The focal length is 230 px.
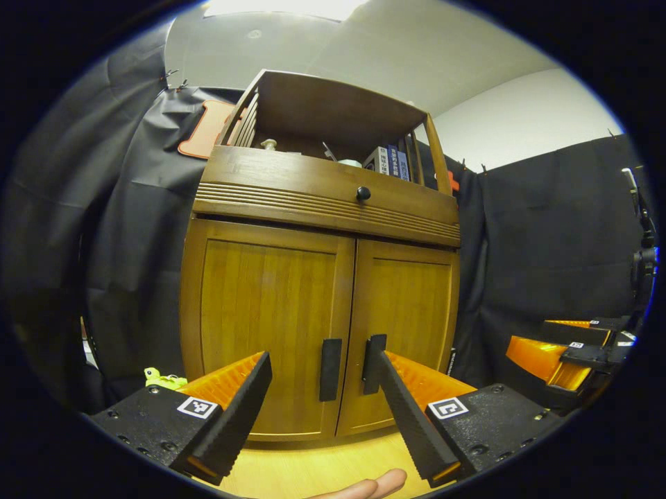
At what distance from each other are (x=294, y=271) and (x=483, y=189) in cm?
133.5

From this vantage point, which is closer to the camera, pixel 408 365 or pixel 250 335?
pixel 408 365

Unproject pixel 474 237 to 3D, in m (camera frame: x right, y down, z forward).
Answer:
(0.798, -0.080, 1.062)

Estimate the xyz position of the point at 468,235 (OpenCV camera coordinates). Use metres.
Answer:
(0.752, -0.092, 1.064)

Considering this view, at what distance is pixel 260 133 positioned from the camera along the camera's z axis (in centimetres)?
70.2

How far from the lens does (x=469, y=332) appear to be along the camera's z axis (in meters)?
1.005

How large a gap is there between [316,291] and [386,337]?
6.66 inches

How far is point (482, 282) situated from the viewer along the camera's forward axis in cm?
102.5

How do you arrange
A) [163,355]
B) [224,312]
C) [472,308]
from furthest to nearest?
[472,308] > [163,355] > [224,312]

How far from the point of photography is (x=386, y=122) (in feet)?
2.122

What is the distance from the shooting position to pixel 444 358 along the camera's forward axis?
40.8 centimetres

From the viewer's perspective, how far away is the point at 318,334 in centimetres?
32.5

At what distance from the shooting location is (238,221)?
1.022 ft

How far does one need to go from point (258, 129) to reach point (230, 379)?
2.843ft

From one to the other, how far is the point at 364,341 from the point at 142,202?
0.717 m

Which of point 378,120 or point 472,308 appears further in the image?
point 472,308

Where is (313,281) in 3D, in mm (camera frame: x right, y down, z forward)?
(-30, 55, 335)

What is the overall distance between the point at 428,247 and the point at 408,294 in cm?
12.3

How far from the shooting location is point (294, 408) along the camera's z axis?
28.7 cm

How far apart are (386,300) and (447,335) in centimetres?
20.5

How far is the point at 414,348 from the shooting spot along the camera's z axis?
0.386 metres

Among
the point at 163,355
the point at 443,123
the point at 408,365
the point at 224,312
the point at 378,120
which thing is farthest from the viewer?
the point at 443,123

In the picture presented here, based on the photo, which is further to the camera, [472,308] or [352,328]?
[472,308]
